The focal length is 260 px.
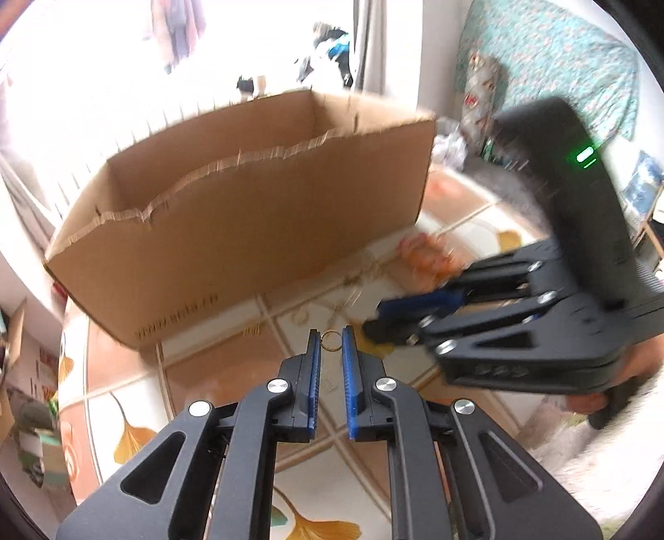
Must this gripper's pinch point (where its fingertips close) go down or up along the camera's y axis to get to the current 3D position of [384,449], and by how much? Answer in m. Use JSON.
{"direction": "down", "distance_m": 0.068}

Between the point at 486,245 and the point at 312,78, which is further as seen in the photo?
the point at 312,78

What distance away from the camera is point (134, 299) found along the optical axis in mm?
130

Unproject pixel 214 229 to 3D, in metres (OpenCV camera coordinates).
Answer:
(-0.066, -0.026, 0.135)

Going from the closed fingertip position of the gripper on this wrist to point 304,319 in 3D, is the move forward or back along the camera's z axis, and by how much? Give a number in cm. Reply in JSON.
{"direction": "forward", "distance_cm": 5.3}

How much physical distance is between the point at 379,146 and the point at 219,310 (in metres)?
0.17

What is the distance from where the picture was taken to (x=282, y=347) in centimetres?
16.9

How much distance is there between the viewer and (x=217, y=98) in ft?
5.34

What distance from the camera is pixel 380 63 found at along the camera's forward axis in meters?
1.15

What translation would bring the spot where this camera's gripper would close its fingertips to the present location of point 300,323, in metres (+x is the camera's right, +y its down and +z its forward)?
(-0.020, 0.001, 0.050)

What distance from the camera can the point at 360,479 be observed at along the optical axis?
0.11 metres

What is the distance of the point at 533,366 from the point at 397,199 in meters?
0.17

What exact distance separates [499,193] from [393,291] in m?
1.39

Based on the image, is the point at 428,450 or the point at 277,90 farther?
the point at 277,90

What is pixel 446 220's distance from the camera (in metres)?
0.25

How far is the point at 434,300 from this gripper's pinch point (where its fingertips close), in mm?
69

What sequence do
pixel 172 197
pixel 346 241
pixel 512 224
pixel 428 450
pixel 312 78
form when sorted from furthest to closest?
pixel 312 78 → pixel 512 224 → pixel 346 241 → pixel 172 197 → pixel 428 450

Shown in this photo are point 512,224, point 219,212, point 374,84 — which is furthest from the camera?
point 374,84

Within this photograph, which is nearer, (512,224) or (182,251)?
(182,251)

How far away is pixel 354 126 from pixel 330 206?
15.3 centimetres

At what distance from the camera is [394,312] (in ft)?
0.51

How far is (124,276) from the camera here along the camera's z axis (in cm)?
11.6

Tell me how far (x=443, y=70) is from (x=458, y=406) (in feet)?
6.01

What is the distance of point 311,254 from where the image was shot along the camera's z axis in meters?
0.20

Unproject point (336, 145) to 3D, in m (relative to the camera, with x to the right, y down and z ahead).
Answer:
(0.005, -0.077, 0.139)

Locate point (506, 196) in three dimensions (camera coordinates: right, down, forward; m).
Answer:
(1.004, -0.440, 1.134)

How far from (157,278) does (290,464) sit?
13.8 cm
